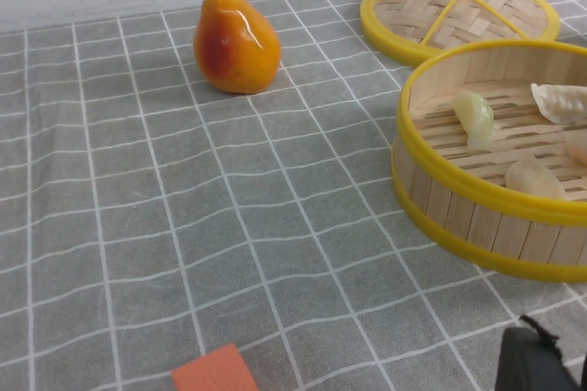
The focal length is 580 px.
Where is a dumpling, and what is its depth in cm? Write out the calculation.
Location: (568, 103)
Edge pixels: (566, 124), (567, 85)
Apparent size = sqrt((567 - 566)**2 + (124 - 85)**2) = 39 px
Physical size ~ 3.1 cm
Distance = focal length * physical size / apparent size = 580 * 3.1 / 39 = 46.1 cm
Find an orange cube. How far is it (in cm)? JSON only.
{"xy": [215, 386], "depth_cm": 29.3}
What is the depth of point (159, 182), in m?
0.46
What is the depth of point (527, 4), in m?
0.64
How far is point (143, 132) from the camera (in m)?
0.51
